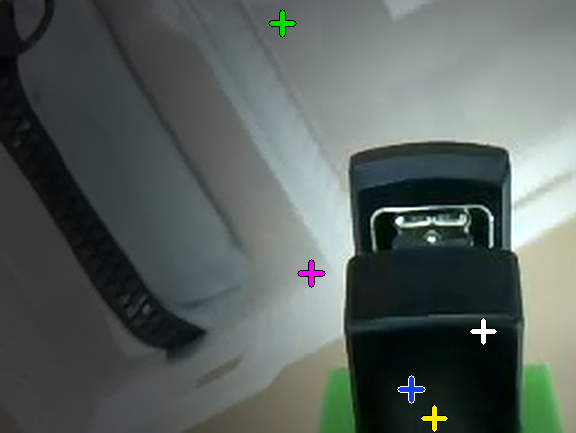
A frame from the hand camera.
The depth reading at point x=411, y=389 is 115 mm.
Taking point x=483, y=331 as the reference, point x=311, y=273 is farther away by 375 mm.
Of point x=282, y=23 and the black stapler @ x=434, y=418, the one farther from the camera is point x=282, y=23.
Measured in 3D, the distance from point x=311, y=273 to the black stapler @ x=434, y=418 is 369 mm.
